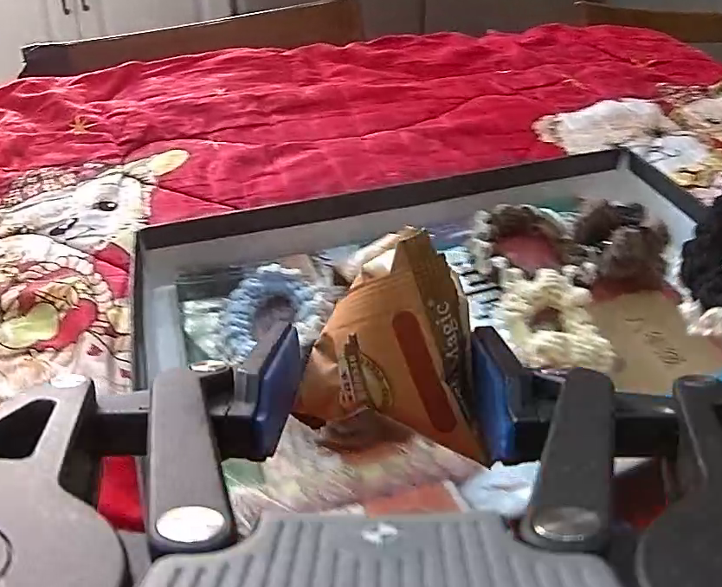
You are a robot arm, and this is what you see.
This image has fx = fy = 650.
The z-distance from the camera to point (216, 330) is 31.6 cm.
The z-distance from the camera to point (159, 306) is 32.4 cm.
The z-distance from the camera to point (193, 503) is 7.1 cm.
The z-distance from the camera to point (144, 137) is 50.2 cm.
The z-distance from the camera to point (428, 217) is 37.9 cm.
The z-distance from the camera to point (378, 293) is 13.3 cm.
